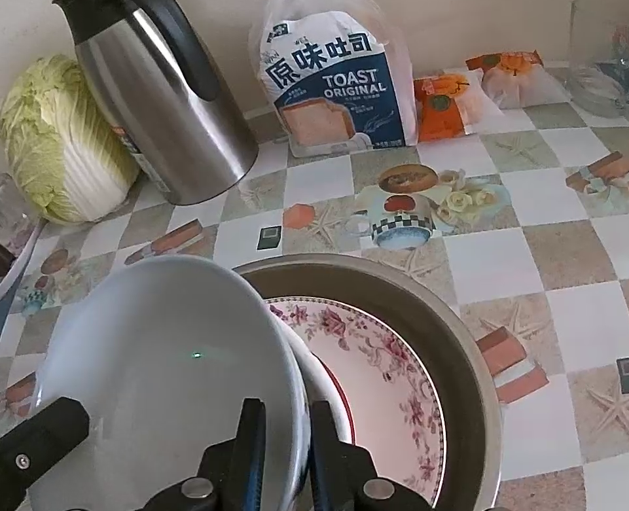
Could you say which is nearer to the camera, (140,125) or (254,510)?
(254,510)

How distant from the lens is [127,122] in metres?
0.347

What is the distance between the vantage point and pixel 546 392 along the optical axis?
21.4cm

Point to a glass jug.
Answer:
(605, 60)

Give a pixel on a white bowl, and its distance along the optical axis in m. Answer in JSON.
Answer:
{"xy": [167, 368], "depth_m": 0.140}

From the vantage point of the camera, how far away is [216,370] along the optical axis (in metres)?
0.132

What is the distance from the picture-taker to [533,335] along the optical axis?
23.9cm

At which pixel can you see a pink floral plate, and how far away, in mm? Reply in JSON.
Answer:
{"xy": [389, 368], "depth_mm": 212}

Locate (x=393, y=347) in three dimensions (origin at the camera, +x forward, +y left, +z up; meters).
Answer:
(0.209, -0.043, -0.048)

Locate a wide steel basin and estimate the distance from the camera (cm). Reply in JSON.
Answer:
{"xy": [455, 328], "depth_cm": 20.0}

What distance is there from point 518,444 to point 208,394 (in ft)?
0.616

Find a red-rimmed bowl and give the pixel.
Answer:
(324, 387)

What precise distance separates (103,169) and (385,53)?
318 mm

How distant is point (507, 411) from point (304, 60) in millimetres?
307

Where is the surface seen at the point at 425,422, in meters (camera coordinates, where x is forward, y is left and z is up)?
(0.182, -0.057, -0.081)

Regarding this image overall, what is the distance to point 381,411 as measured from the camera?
8.10 inches

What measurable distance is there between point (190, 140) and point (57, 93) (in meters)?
0.158

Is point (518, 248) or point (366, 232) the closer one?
point (518, 248)

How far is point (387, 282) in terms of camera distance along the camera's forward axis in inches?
9.10

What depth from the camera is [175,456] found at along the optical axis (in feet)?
0.416

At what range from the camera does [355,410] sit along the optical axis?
0.697 ft

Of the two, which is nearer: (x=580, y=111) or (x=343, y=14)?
(x=343, y=14)
